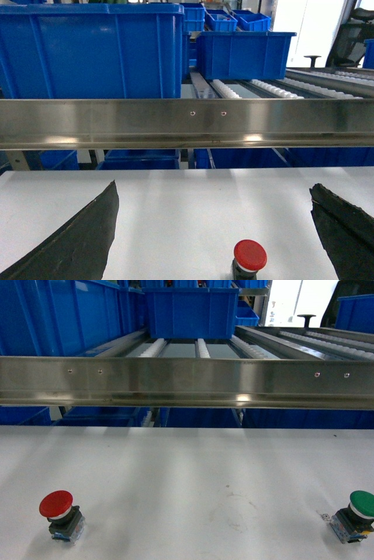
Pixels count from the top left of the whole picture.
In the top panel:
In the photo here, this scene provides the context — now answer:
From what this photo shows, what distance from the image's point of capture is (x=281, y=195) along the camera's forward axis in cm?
45.8

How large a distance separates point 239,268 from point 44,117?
1.309 ft

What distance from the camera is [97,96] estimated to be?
42.1 cm

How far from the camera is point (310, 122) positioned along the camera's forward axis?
440 millimetres

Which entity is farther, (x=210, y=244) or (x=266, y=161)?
(x=266, y=161)

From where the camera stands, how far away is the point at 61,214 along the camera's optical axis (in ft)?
1.355

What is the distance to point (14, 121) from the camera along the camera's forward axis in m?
0.421

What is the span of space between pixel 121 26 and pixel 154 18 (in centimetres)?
5.3

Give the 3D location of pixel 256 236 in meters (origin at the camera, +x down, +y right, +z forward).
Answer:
(0.148, 0.104, 0.374)

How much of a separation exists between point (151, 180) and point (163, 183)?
28mm

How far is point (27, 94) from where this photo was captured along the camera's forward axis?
1.393 feet

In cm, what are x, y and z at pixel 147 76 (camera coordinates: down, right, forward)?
(-11.6, -7.5, 40.1)

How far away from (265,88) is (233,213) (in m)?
0.491

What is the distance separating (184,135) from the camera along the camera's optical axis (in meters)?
0.445

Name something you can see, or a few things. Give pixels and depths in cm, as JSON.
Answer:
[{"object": "large blue tub", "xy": [93, 49], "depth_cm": 39.0}]

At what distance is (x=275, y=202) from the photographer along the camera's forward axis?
0.441 meters

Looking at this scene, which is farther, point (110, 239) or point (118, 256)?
point (118, 256)

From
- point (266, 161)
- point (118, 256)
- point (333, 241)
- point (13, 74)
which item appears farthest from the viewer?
point (266, 161)
